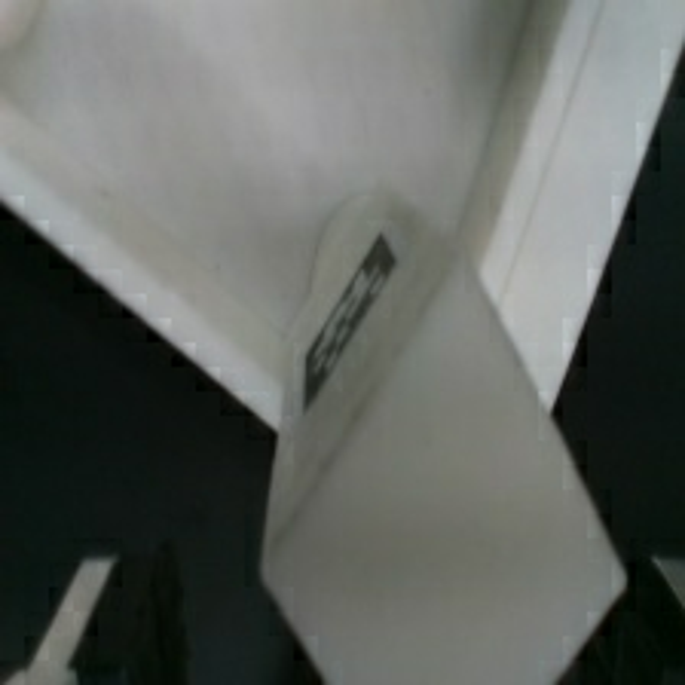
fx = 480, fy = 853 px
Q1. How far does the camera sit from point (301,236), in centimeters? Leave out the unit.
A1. 14

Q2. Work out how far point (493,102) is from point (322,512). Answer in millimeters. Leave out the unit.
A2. 106

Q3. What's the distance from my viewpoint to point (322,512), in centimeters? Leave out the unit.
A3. 6

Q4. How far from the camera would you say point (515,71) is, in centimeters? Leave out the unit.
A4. 13

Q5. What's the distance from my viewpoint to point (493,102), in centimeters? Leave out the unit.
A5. 14

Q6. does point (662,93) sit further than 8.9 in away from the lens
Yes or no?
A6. no

